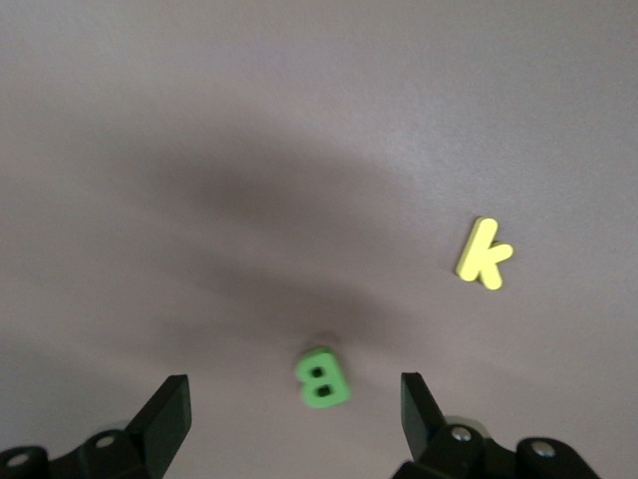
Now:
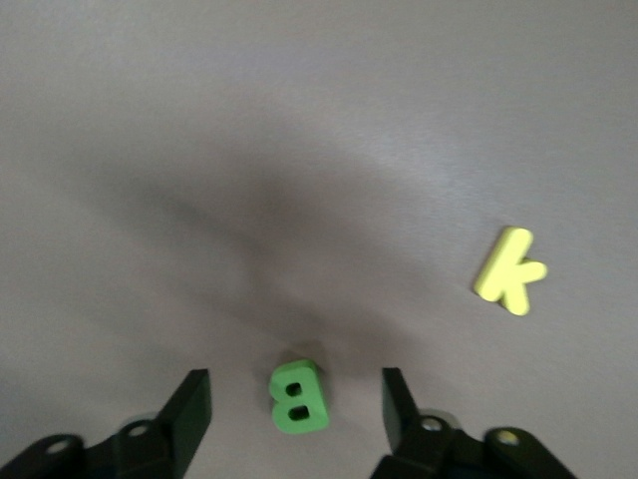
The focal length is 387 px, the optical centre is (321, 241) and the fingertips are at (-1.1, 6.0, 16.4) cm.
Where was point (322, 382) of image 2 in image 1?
[340, 363]
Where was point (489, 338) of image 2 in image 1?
[473, 311]
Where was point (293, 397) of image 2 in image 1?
[317, 378]
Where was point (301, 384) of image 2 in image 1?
[323, 367]
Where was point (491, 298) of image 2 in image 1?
[471, 278]
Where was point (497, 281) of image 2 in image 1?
[474, 263]
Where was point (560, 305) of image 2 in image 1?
[528, 277]
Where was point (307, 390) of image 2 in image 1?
[329, 372]
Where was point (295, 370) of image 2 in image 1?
[317, 356]
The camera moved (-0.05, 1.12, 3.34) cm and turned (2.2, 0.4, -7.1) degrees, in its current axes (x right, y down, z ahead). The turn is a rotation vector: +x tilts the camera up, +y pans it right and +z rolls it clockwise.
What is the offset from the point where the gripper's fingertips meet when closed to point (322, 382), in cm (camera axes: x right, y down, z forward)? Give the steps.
Same point in image 1: (340, 363)
Lens distortion: small
Corrected for the turn = (340, 363) rotated by (-2.2, -0.4, 7.1) degrees = (321, 381)
Shift in x = 321 - 322 = -1 px, too small to triangulate
Depth by eye ≈ 17.6 cm
Right of the camera = (x - centre x) · depth / focal length = (322 - 321) · 17.6 / 387 = 0.0 cm
Down from the camera = (y - centre y) · depth / focal length = (382 - 241) · 17.6 / 387 = 6.4 cm
From the fingertips = (right, down, depth) - fingertips = (0.0, 6.4, 17.6) - (-1.1, 6.0, 16.4) = (1.1, 0.4, 1.2) cm
Is that point where the fingertips would close? maybe
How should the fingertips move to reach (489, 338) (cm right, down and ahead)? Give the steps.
Same point in image 1: (473, 311)
Lens distortion: small
Corrected for the turn = (473, 311) rotated by (-2.2, -0.4, 7.1) degrees = (460, 344)
Shift in x = 460 - 489 = -29 px
Pixels from centre = 460 - 321 = 139 px
Depth = (focal length · move right - pixels from centre · move ahead) / shift = (387 · (-0.05) - 139 · 3.34) / (-29) = (-19.35 - 464.26) / (-29) = -483.61 / (-29) = 16.7 cm
Right of the camera = (x - centre x) · depth / focal length = (489 - 321) · 16.7 / 387 = 7.2 cm
Down from the camera = (y - centre y) · depth / focal length = (338 - 241) · 16.7 / 387 = 4.2 cm
From the fingertips = (right, down, depth) - fingertips = (7.2, 4.2, 16.7) - (-1.1, 6.0, 16.4) = (8.3, -1.8, 0.3) cm
Is that point where the fingertips would close? no
